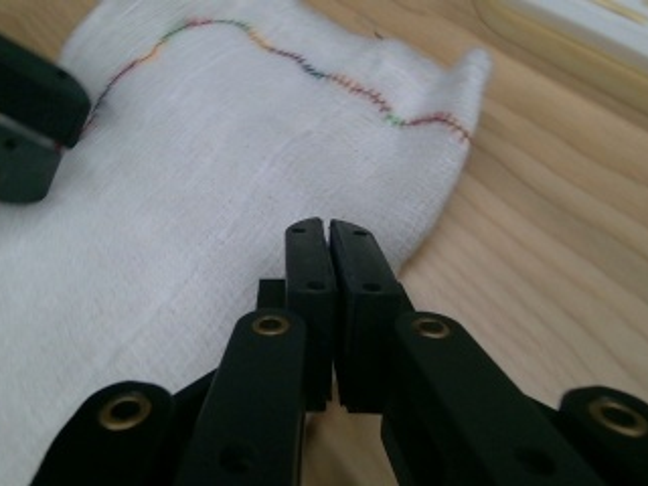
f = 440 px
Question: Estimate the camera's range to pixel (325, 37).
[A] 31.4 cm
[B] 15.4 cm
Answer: B

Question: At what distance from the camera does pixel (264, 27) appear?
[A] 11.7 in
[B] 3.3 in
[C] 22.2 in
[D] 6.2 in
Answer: D

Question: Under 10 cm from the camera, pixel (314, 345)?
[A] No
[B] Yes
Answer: B

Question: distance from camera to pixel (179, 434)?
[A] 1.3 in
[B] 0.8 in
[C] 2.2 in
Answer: C

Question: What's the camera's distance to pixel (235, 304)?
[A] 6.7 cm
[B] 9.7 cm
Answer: B

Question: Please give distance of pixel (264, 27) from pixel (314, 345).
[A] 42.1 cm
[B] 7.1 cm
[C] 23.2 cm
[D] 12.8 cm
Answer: D

